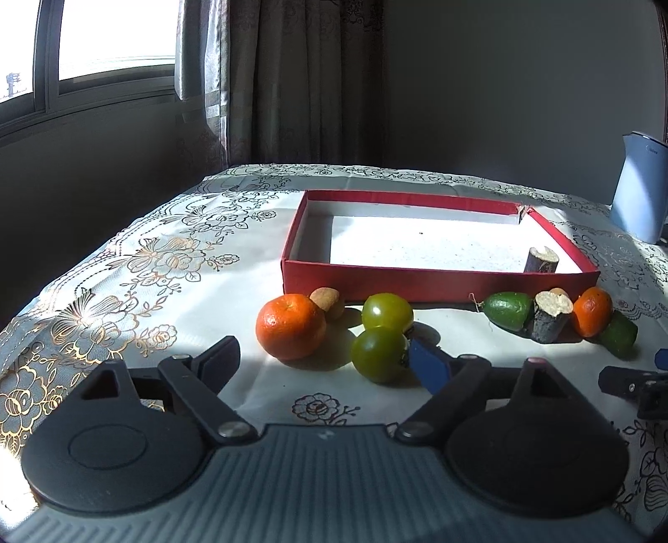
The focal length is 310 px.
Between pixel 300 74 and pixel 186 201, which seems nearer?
pixel 186 201

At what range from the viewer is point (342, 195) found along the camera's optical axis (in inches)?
15.28

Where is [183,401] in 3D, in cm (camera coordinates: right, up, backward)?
(-3.7, -3.5, -6.9)

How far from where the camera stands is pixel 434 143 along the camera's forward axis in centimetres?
122.0

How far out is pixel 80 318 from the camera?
0.206m

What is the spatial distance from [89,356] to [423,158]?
1.364 meters

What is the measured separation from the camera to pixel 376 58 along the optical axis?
1131 mm

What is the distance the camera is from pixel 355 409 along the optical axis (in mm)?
155

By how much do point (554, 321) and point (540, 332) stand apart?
0.016 meters

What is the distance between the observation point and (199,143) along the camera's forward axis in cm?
69.6

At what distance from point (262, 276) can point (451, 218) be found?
261 mm

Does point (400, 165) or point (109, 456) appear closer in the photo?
point (109, 456)

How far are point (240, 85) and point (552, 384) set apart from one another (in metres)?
0.788

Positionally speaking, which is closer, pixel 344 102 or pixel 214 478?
pixel 214 478

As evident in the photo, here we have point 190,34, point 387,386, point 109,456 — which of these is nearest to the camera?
point 109,456

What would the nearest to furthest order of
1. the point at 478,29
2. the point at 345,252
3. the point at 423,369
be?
the point at 423,369
the point at 345,252
the point at 478,29

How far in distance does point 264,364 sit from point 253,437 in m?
0.131

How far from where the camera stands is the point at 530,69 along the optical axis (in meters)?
0.885

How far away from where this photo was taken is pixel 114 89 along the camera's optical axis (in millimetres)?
541

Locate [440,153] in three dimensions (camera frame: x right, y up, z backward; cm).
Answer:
(49.7, 48.5, -123.0)

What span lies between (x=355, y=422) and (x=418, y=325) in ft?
0.324

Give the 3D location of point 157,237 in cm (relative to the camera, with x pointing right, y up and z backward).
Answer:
(-20.5, 3.4, -33.9)

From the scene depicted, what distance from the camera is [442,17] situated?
3.106ft
